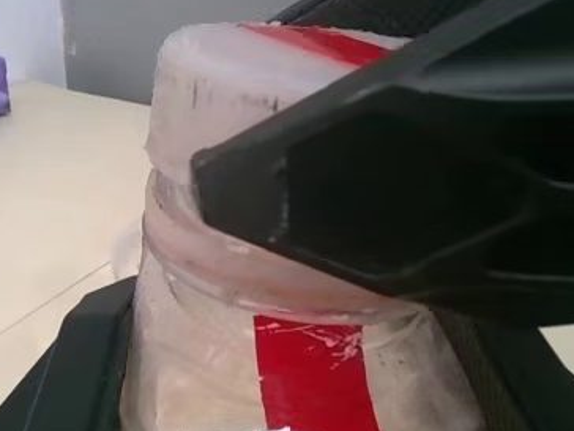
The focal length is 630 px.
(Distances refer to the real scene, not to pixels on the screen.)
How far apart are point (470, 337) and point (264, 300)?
0.079 feet

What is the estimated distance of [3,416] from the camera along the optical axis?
0.205 ft

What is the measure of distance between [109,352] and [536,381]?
0.150ft

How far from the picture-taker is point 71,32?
80.1 centimetres

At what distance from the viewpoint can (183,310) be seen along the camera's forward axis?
0.224 ft

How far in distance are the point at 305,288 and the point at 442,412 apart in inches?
0.76

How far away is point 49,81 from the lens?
805 millimetres

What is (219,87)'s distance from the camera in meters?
0.061

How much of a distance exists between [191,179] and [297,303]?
0.69 inches

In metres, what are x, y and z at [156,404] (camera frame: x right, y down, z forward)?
(-0.013, 0.020, 0.062)

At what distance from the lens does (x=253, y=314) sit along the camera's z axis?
2.68 inches

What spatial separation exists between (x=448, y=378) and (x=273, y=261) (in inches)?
0.94

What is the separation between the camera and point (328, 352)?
6.7 centimetres

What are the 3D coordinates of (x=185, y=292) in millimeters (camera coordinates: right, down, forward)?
(-11, 9, 69)

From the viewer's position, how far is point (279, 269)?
0.210 ft

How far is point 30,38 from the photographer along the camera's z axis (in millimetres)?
764

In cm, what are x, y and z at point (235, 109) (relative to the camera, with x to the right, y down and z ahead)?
(-0.5, -1.0, 6.0)
